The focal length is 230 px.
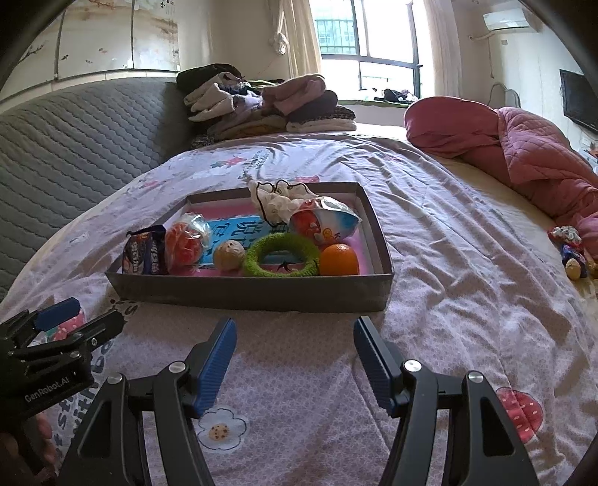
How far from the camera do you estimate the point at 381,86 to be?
2.477 meters

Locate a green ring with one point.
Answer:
(280, 256)

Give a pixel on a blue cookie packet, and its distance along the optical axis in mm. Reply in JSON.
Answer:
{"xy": [145, 252], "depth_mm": 209}

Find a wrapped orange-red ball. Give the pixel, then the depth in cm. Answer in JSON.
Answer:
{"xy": [185, 243], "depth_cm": 21.6}

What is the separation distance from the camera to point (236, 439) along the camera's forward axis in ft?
0.340

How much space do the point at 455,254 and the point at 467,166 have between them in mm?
576

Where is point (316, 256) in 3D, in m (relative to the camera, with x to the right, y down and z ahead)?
(0.017, -0.005, 0.203)

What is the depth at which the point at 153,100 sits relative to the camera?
84.3 cm

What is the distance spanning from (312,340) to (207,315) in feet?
0.307

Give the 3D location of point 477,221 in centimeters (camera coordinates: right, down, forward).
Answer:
(27.7, -6.2, 26.7)

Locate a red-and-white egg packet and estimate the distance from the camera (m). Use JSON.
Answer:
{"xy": [323, 222], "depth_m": 0.222}

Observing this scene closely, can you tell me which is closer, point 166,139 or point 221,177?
point 221,177

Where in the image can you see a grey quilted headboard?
(67, 138)

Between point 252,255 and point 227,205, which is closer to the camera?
point 252,255

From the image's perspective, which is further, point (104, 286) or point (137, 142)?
point (137, 142)

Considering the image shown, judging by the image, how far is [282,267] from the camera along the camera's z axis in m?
0.227

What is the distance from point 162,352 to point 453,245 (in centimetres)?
30.8

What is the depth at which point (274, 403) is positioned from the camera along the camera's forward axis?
123 millimetres

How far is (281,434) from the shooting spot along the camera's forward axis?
106 mm

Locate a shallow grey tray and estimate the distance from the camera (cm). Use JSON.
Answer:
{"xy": [246, 293], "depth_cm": 18.0}

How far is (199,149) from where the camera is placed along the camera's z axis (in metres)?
0.919

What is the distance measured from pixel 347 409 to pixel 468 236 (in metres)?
0.274

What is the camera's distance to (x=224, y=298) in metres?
0.186
